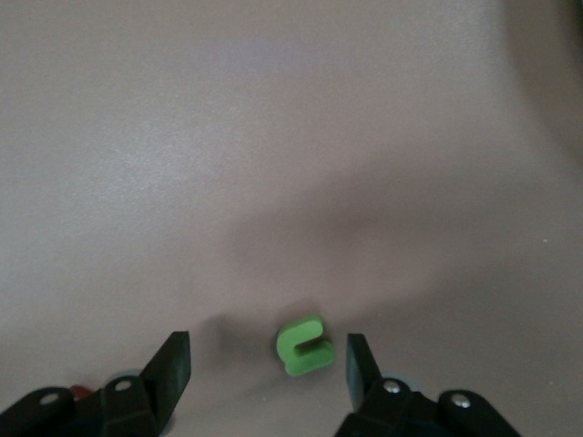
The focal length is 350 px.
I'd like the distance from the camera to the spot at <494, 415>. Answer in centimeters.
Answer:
About 9.6 centimetres.
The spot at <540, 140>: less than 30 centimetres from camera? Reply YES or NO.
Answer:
YES.
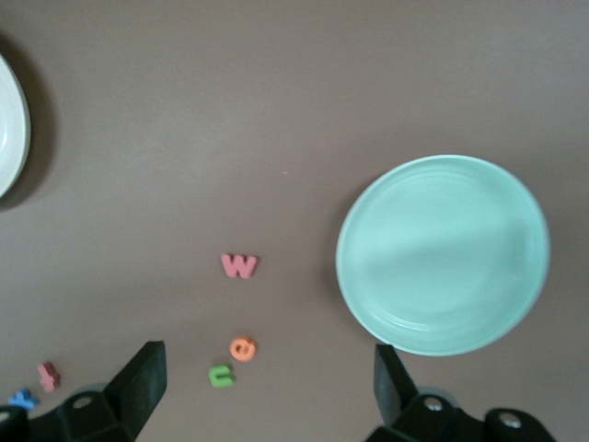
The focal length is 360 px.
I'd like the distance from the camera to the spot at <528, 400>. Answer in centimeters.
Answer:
About 38.3 centimetres.
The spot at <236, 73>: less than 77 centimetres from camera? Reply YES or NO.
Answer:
YES.
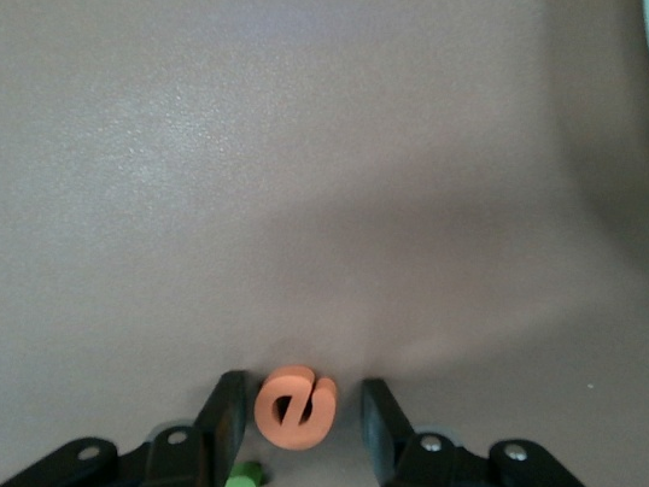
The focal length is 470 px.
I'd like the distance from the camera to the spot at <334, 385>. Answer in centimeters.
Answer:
About 15.4 centimetres.
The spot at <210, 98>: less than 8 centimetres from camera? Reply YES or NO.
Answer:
NO.
